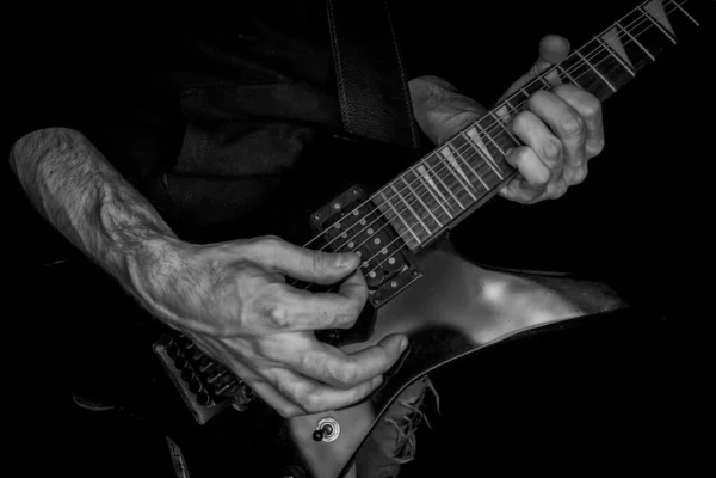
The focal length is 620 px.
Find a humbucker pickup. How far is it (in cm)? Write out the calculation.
Location: (366, 243)
Edges: (332, 201), (405, 287)
Span in pixels = √((405 − 332)² + (287 − 201)²) = 113 px
Real span ≈ 8.6 cm
Distance = focal length × real span ÷ span in pixels = 620 × 8.6 ÷ 113 = 47.2 cm
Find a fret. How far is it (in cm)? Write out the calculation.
Location: (399, 224)
Edges: (378, 191), (417, 246)
Span in pixels = √((417 − 378)² + (246 − 191)²) = 67 px
Real span ≈ 5.1 cm
Distance = focal length × real span ÷ span in pixels = 620 × 5.1 ÷ 67 = 47.2 cm
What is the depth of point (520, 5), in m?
0.652
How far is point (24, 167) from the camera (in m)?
0.505
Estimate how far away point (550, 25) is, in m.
0.650
